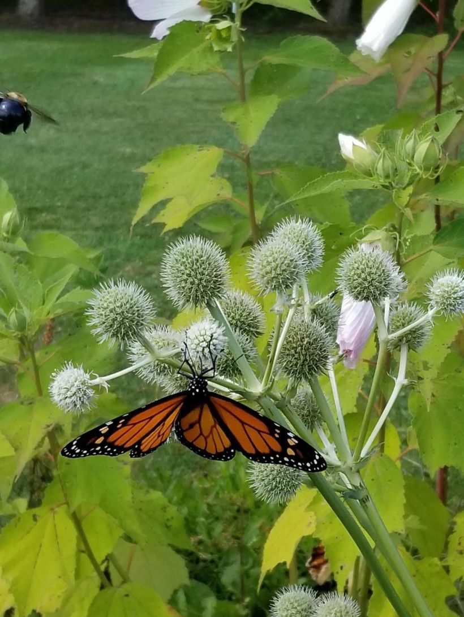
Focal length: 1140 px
the spiky white flower globe at (194, 272) to the spot at (88, 341) straight line (centimetres) ... 15.0
measured depth of the flower stem at (246, 149) (centimetres) ... 61.4
distance from the flower stem at (246, 149) to the monarch butterfly at (198, 430) (centimetres) ... 21.8
range the thick green stalk at (374, 381) to the spot at (273, 430) (centimetres) ... 5.9
